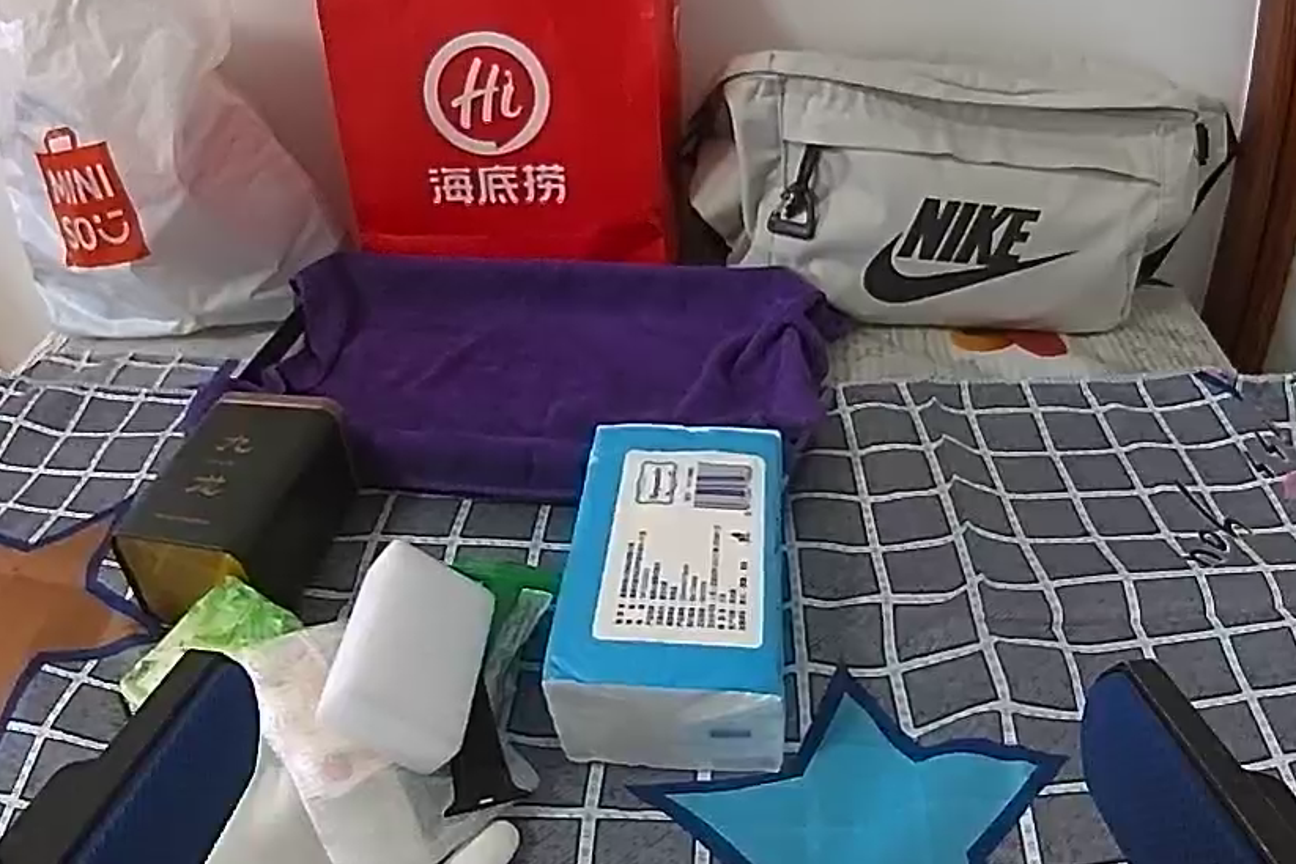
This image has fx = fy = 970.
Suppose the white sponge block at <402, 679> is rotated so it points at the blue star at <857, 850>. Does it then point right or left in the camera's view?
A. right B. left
A
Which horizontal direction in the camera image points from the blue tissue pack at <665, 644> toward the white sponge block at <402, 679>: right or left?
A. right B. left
B
